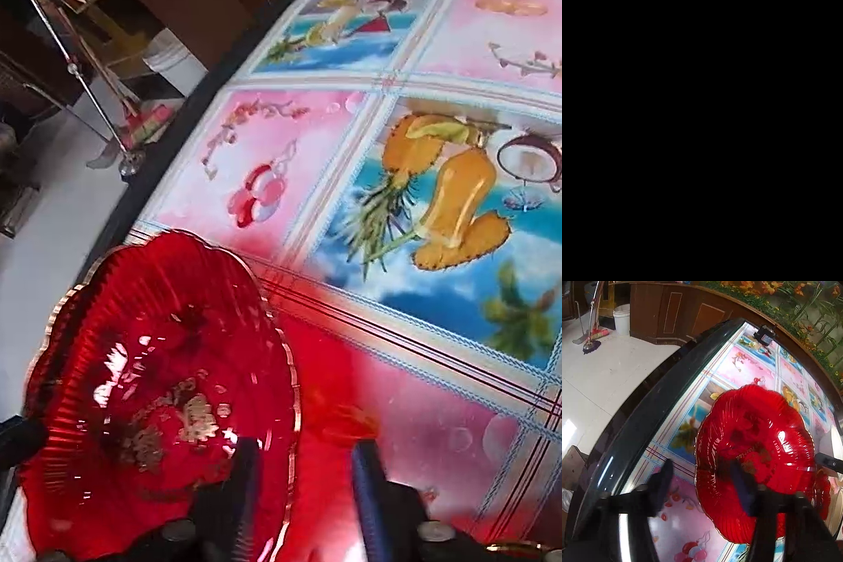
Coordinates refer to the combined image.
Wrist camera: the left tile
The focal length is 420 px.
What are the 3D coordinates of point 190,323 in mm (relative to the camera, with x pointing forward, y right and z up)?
(240, -52, -24)

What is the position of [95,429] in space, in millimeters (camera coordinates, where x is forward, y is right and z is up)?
(244, -123, -93)

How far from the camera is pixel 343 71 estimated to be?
10.56 inches

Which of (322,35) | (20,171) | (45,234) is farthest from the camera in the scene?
(20,171)

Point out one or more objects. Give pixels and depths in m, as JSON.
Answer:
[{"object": "table", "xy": [515, 71], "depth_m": 0.200}]

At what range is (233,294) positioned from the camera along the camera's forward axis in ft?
0.683

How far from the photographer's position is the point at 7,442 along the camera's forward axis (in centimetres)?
17.8

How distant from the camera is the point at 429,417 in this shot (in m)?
0.154

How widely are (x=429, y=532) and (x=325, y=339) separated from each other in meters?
0.126

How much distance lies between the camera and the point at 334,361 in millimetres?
186

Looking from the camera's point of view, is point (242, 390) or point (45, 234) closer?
point (242, 390)

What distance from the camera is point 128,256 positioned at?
0.742 ft

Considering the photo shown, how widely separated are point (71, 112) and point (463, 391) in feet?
11.300

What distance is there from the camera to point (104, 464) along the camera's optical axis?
0.232 metres

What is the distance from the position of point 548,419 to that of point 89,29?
230.3 cm

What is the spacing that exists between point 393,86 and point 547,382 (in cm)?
19.4

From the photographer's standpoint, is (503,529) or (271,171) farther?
(271,171)

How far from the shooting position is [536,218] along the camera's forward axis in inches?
6.44
